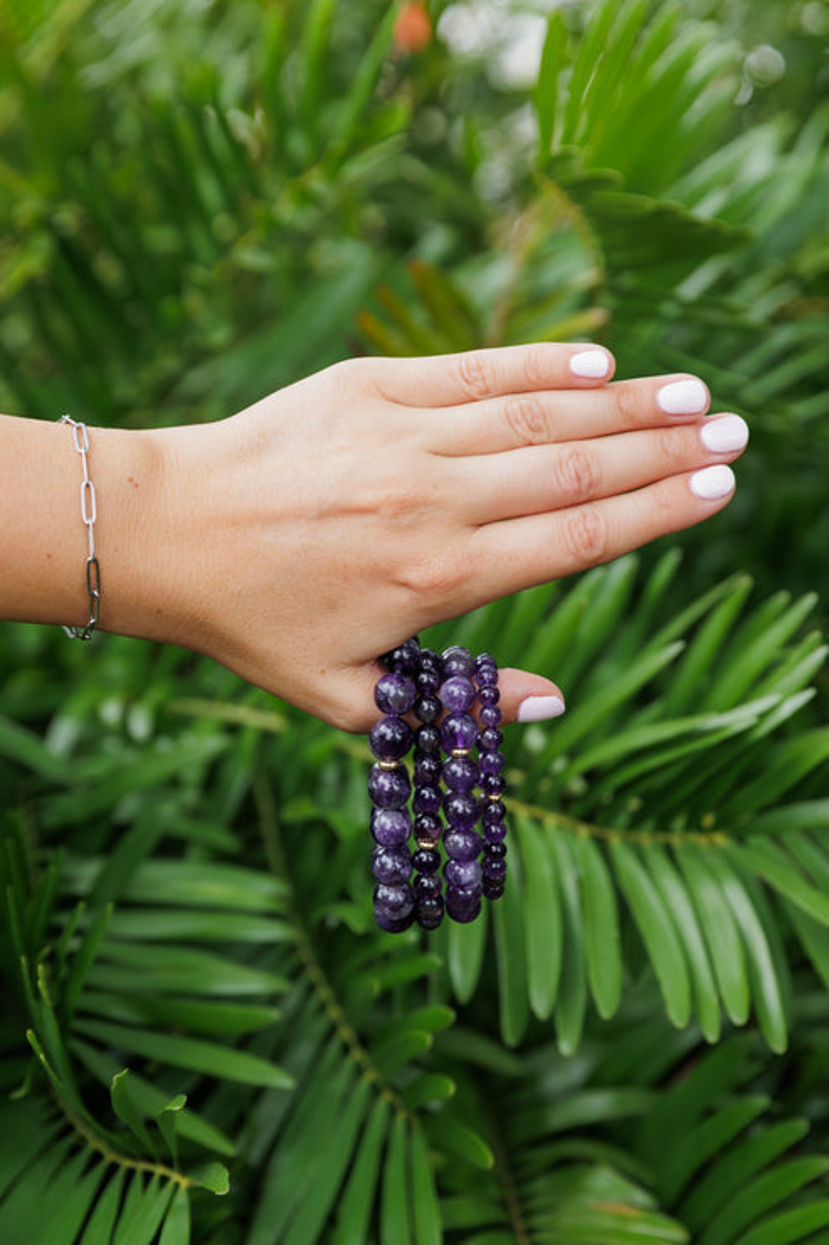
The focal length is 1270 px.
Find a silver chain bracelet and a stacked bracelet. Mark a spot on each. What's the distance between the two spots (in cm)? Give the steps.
Silver chain bracelet: at (89, 532), depth ≈ 32.7 cm
Stacked bracelet: at (436, 788), depth ≈ 34.1 cm
Gap across the image ≈ 11.2 cm
Depth gap = 34.1 - 32.7 = 1.4 cm
Straight-line distance = sqrt(gap across the image^2 + depth gap^2) = sqrt(11.2^2 + 1.4^2) = 11.3 cm
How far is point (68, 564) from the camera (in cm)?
32.8
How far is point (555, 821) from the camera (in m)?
0.416
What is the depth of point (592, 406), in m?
0.348
